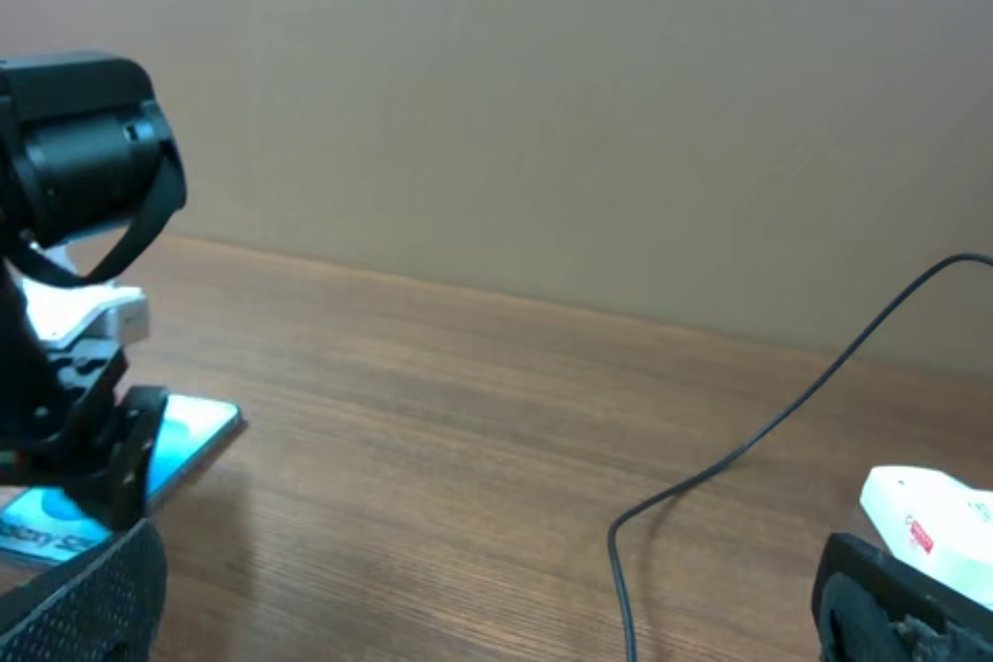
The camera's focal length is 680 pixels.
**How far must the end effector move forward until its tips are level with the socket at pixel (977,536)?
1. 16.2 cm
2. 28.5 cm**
1

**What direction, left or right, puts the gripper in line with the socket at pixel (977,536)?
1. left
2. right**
2

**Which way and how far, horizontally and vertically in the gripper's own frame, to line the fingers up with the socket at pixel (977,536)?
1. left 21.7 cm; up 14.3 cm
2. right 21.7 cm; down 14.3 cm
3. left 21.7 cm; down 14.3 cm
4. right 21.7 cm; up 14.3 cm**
2

